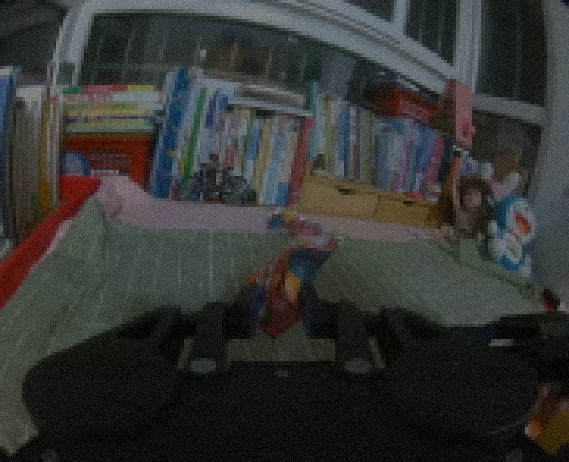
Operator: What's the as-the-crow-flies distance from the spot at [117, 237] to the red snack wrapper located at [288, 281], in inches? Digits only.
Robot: 12.1
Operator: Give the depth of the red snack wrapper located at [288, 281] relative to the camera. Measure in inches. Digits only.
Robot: 5.4
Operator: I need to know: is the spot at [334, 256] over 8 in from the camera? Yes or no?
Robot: yes
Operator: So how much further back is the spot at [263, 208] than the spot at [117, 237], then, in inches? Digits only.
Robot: 11.5
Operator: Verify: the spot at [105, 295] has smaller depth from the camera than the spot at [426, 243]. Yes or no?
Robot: yes
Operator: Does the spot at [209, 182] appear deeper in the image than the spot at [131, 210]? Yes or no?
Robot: yes
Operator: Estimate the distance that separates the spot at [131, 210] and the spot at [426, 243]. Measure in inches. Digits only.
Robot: 27.0
